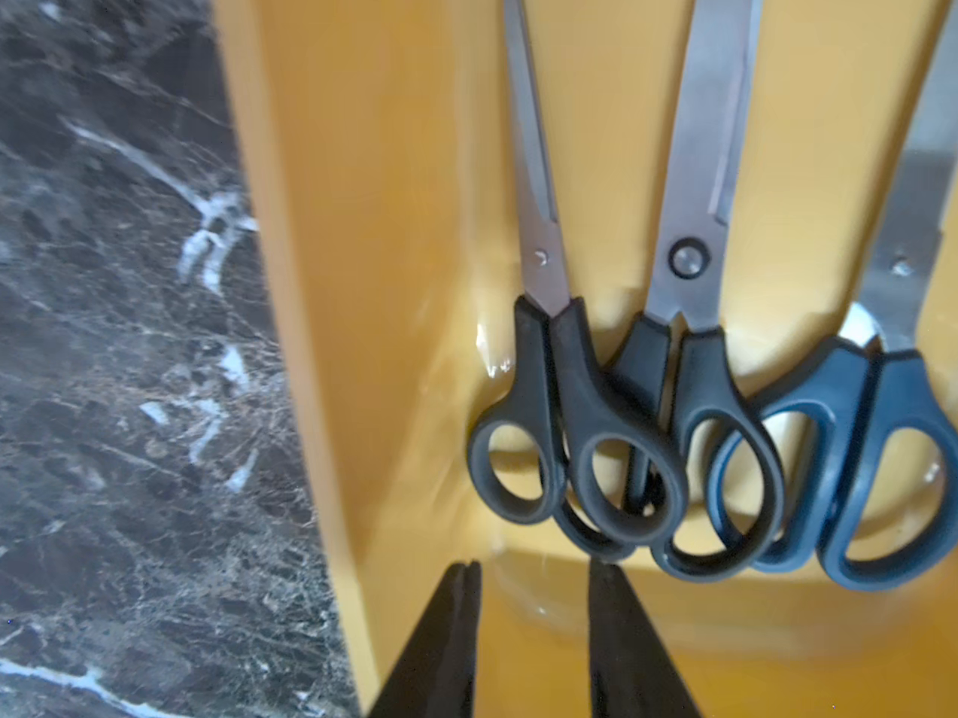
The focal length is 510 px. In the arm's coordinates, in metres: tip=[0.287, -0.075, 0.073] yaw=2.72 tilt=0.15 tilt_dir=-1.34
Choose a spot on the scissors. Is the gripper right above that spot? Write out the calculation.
Scissors: pixel (862, 394)
Where the gripper would land: (550, 435)
Offset right in the image ≈ 0.080 m
Offset up in the image ≈ 0.014 m
Image right, in the arm's axes = (cos(yaw), sin(yaw)) = (cos(2.72), sin(2.72)) = (-0.912, 0.409)
Image up, in the arm's axes = (-sin(yaw), cos(yaw)) = (-0.409, -0.912)
Move = offset right · image right + offset up · image up = 0.080 · (-0.912, 0.409) + 0.014 · (-0.409, -0.912) = (-0.079, 0.020) m
New position = tip + move = (0.287, -0.075) + (-0.079, 0.020) = (0.208, -0.055) m
Length of the move = √((-0.079)² + 0.020²) = 0.081 m
Lined up (within 0.02 m)? 0.081 ≥ 0.02, so no
